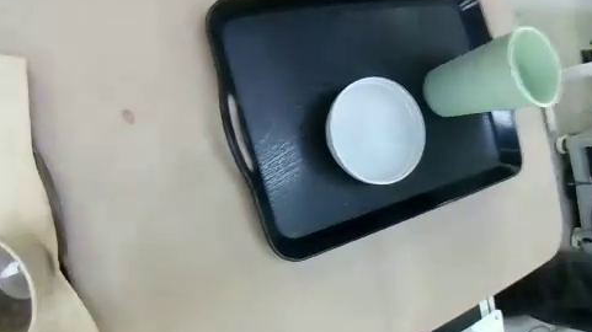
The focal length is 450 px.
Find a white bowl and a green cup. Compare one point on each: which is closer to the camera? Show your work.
White bowl: at (373, 129), depth ~ 46.4 cm
Green cup: at (488, 74), depth ~ 42.1 cm
Comparison: 42.1 < 46.4
Closer: green cup
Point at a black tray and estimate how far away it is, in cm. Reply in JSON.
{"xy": [298, 63], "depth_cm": 47.2}
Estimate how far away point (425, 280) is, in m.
0.563
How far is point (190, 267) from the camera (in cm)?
43.8
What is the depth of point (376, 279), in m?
0.531
